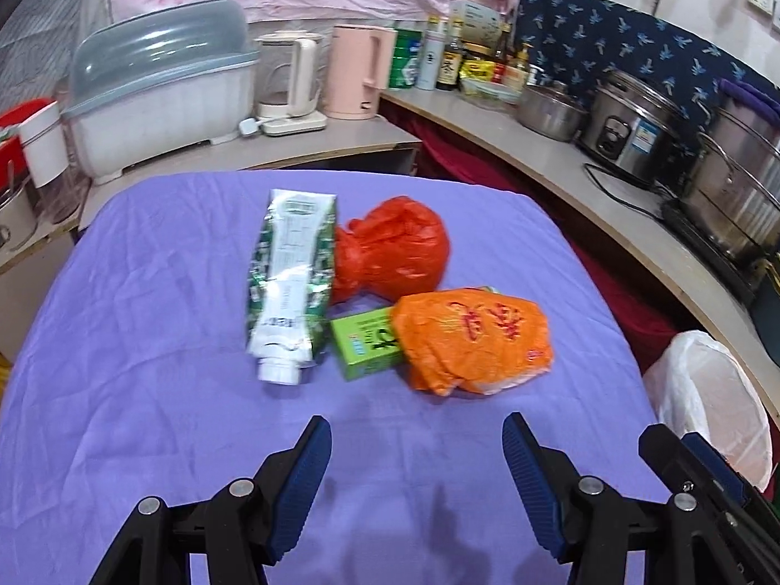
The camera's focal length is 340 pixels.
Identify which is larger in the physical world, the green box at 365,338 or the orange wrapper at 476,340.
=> The orange wrapper
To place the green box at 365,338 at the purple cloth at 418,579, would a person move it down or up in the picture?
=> Down
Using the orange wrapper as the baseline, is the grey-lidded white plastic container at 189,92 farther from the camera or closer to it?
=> Farther
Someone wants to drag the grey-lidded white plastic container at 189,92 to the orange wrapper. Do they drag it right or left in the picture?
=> Right
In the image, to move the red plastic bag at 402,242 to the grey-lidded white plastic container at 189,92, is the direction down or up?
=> Up
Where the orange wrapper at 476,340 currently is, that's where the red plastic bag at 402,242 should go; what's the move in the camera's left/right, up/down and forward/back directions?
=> Right by 5.4 centimeters / down by 7.3 centimeters / back by 0.9 centimeters
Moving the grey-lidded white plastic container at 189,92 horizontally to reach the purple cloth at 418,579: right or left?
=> Right
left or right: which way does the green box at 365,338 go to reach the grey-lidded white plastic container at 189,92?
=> Left
